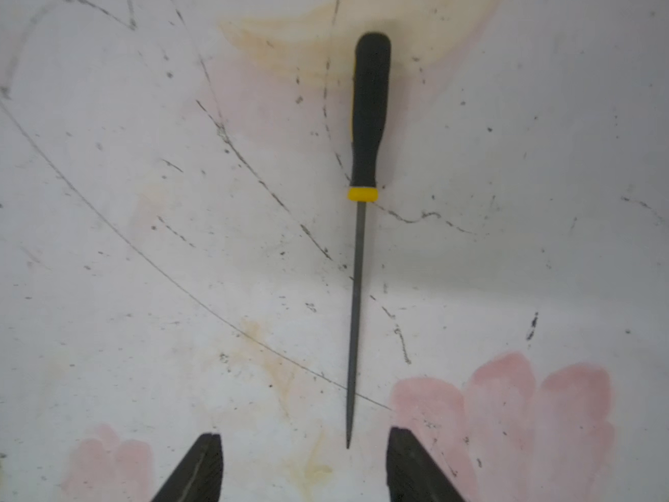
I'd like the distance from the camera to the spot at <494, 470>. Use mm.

The spot at <494, 470> sits about 177 millimeters away.

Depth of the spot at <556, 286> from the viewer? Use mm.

It's roughly 167 millimeters from the lens.

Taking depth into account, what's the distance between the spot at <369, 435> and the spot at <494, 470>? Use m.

Roughly 0.063 meters in a straight line.

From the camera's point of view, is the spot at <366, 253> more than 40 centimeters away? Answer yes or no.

no

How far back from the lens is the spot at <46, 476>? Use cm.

About 17.6 centimeters.

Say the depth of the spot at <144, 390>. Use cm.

Its depth is about 17.1 centimeters.

